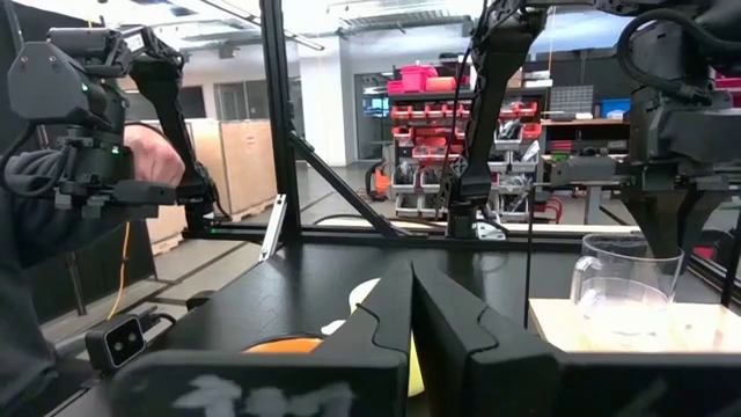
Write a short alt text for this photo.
A gripper's view of a black table in a robotics workshop, with other robot arms and a clear glass mug.
How far is the spot near (x=683, y=330) from the end effector fingertips, in centimeters?
40.0 cm, roughly.
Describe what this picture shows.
Black robot arms surround a black table with a clear glass mug on a pale board, while a person's hand is at the left and shelves of red and grey bins stand in the workshop behind.
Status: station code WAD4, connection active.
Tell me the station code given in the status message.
The station code is WAD4.
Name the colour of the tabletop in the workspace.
The tabletop is black.
